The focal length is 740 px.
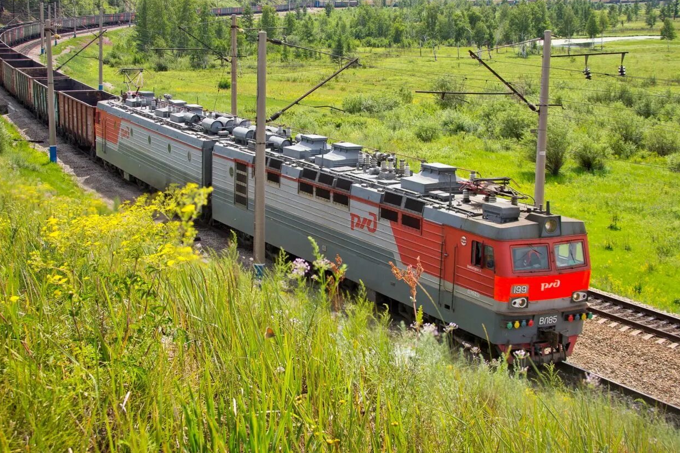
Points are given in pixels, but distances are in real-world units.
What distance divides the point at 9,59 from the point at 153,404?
196 feet

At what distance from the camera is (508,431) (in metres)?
6.07

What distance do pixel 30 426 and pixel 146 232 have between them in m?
2.82

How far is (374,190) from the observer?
17507mm

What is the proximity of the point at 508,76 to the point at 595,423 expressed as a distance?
65.1 m

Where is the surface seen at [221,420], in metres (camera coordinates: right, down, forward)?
(-0.78, 1.27, 4.93)

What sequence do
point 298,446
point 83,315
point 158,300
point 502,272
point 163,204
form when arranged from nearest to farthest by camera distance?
point 298,446
point 83,315
point 158,300
point 163,204
point 502,272

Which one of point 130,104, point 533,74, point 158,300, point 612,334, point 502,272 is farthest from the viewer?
point 533,74

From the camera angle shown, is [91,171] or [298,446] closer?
[298,446]

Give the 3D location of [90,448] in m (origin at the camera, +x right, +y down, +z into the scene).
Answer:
(-1.48, 1.32, 4.50)

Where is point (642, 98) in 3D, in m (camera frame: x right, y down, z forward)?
(22.61, -9.60, 53.92)

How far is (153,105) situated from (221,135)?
8537 millimetres

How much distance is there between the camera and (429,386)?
20.2 feet

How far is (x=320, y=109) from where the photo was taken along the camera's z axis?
59289 millimetres

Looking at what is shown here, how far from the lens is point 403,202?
16.7 m

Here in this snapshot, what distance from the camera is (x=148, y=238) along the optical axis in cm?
709

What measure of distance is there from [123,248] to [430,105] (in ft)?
171

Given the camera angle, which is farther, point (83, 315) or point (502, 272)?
point (502, 272)

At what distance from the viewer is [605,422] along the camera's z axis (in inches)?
290

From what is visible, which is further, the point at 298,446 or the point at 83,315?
the point at 83,315

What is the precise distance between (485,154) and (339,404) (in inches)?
1493

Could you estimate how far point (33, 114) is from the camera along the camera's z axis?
46.7 m

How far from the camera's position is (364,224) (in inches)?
710
